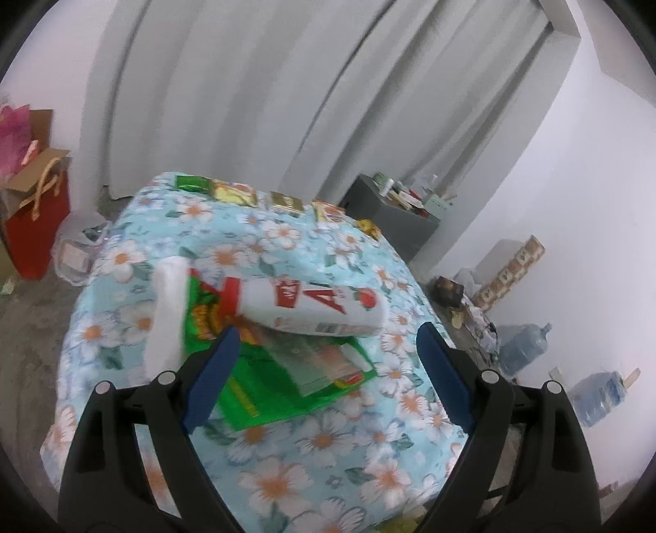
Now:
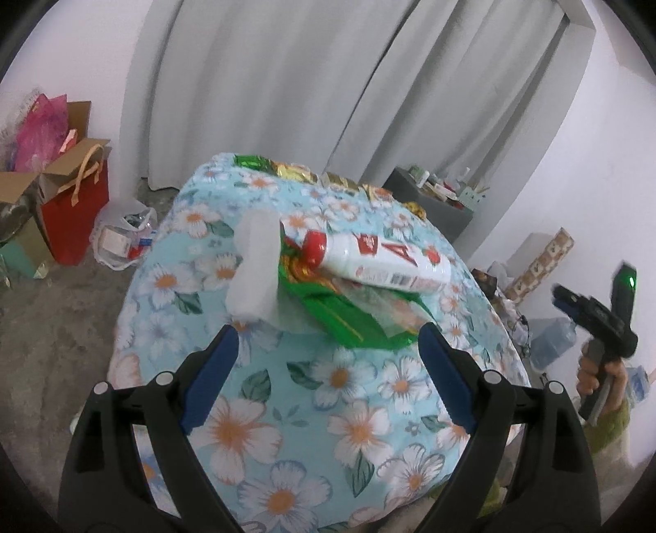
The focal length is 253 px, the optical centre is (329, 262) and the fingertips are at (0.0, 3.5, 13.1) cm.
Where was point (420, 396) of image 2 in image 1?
[345, 449]
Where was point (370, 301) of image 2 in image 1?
[292, 352]
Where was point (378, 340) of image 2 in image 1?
[283, 408]
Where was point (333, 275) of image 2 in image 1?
[254, 323]
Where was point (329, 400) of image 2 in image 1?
[243, 456]
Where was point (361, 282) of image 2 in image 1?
[283, 331]
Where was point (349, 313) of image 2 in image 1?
[259, 374]
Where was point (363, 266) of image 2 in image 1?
[282, 317]
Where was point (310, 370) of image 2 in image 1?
[223, 427]
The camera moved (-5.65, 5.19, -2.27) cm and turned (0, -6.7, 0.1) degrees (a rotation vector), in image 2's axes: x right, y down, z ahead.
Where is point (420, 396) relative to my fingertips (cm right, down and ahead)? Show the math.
Match in image 1: (345, 449)
Lens distortion: too large to triangulate
Depth by eye ≈ 22.9 cm
Right of the camera ≈ 9.6 cm
Down from the camera ≈ 14.3 cm
From the fingertips = (right, down, depth) - fingertips = (9.6, 14.3, 22.9) - (0.0, 3.5, 13.1) = (9.6, 10.8, 9.8) cm
Between the fingers? no
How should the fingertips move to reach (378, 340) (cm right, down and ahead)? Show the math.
Match in image 1: (283, 408)
Lens distortion: too large to triangulate
Depth by eye ≈ 19.9 cm
Right of the camera ≈ 4.0 cm
Down from the camera ≈ 6.4 cm
From the fingertips = (right, down, depth) - fingertips = (4.0, 6.4, 19.9) - (0.0, 3.5, 13.1) = (4.0, 2.9, 6.8) cm
Between the fingers? no
